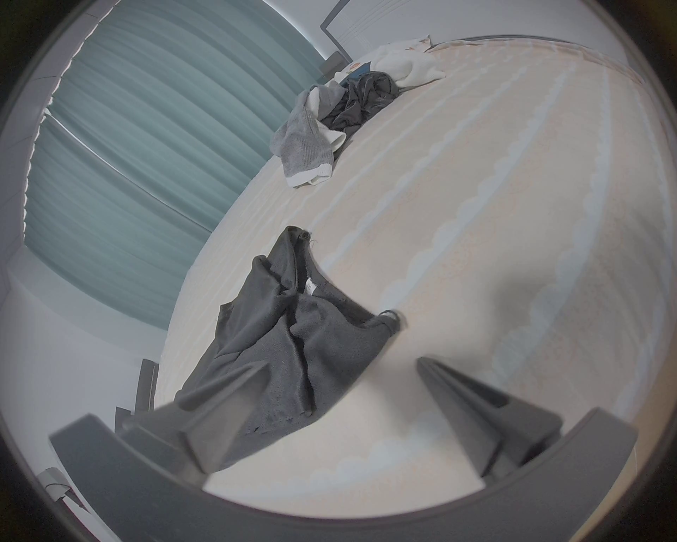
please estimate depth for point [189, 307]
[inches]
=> 22.8 inches.
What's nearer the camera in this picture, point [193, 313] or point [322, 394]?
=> Point [322, 394].
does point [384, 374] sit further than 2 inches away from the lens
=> Yes.
